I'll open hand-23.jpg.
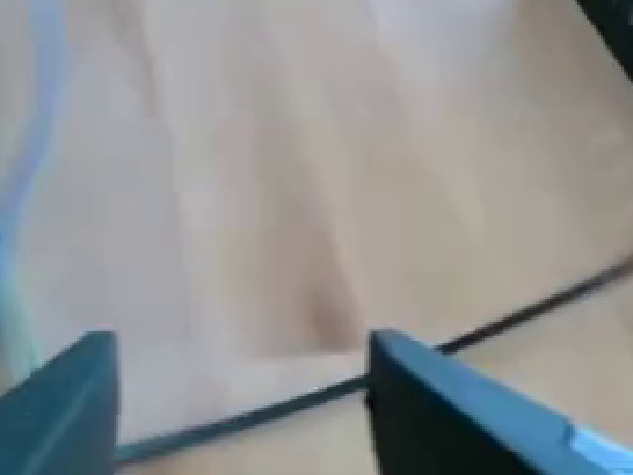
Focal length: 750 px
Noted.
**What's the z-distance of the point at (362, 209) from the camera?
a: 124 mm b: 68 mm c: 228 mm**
c

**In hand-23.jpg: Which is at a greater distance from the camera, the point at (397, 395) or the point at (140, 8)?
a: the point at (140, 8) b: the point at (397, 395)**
a

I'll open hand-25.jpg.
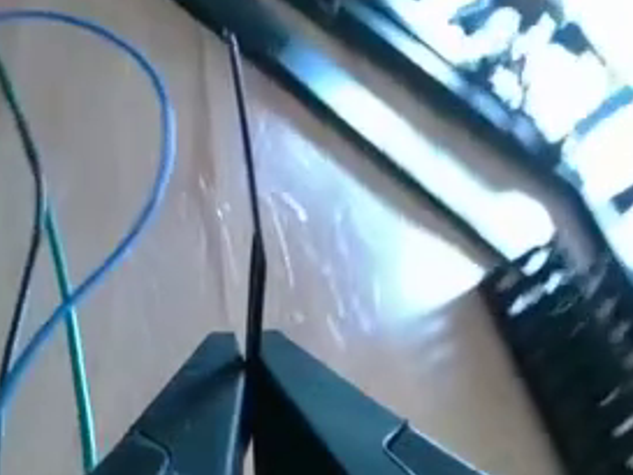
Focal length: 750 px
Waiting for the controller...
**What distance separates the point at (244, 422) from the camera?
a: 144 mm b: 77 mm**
b

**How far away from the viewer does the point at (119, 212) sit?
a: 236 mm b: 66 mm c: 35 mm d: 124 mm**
a

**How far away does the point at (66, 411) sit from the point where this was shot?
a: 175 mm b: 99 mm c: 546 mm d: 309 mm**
a

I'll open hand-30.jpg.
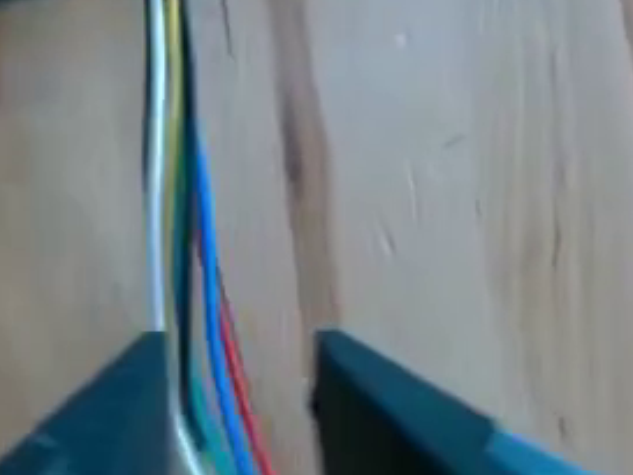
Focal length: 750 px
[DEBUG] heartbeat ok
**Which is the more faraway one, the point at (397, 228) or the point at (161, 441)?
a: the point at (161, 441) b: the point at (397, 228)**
b

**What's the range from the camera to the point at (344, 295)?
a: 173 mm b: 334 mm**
a

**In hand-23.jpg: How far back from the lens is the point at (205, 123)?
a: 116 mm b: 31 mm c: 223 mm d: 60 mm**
c

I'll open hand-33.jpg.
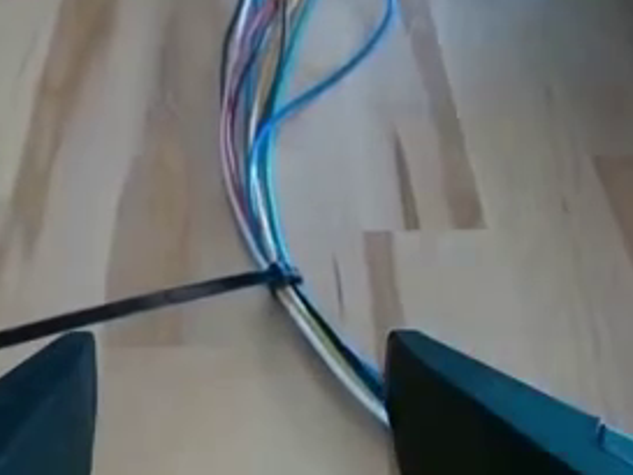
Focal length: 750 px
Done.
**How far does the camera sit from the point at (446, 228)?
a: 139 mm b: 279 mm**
b

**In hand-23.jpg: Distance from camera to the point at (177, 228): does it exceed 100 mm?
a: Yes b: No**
a

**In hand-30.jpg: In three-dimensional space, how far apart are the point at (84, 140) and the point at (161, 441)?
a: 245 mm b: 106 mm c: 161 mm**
b

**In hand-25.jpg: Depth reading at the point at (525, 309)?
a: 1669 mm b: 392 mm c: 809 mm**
b

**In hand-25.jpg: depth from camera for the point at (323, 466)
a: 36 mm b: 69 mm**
b

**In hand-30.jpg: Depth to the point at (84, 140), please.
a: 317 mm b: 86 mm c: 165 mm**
c

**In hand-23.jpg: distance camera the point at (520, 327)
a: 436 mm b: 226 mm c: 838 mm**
b

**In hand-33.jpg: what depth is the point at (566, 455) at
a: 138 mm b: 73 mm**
b

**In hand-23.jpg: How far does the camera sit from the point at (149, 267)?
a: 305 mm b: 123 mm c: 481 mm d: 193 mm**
d

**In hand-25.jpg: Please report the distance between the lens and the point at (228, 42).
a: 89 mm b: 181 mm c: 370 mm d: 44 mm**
c

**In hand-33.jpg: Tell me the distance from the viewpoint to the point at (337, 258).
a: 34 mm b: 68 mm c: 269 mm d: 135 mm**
c

